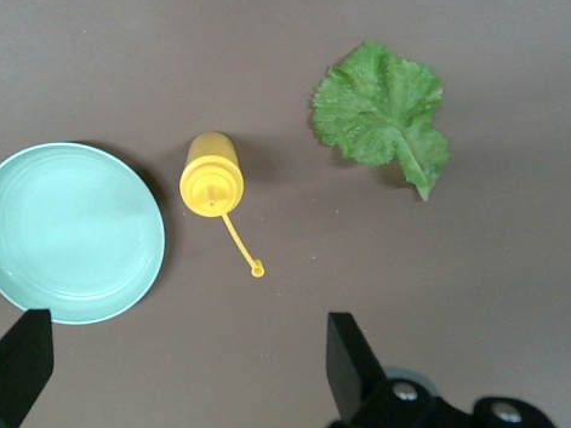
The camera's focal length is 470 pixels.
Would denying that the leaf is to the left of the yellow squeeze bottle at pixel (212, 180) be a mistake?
no
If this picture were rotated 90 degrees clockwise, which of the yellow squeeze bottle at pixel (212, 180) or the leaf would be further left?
the yellow squeeze bottle
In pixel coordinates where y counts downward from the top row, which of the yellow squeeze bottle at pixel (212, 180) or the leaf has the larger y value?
the yellow squeeze bottle
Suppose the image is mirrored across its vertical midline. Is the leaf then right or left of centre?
left
